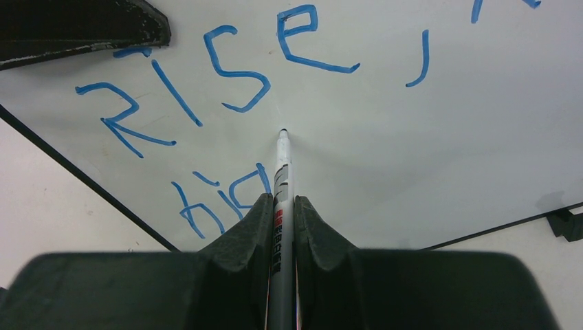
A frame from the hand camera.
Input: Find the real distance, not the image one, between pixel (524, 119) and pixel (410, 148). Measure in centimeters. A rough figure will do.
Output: The real-world distance between pixel (524, 119) and pixel (410, 148) is approximately 8 cm.
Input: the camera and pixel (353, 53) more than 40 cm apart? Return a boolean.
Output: False
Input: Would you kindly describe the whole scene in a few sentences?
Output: A dark gripper reaches in from the bottom of the view, holding a mostly white pen or marker against a white surface. Blue handwritten letters and strokes are spread over the surface, most of them on the left and along the top. Dark edges border parts of the surface, and a black object sits in the upper left corner.
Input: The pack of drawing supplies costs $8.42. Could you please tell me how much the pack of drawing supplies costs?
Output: It costs $8.42.
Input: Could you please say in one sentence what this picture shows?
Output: A dark gripper holds a slim white pen or marker with its tip against a white surface that has blue handwriting on it.
